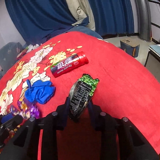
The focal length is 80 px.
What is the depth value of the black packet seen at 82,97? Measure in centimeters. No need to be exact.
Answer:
11 centimeters
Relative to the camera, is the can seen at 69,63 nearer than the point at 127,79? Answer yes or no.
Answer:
no
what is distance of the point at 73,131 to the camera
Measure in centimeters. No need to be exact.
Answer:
9 centimeters
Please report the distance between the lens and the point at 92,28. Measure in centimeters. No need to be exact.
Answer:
136 centimeters
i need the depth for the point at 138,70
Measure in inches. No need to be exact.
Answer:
5 inches
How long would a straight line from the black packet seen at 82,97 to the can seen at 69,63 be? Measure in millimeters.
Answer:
94 millimeters
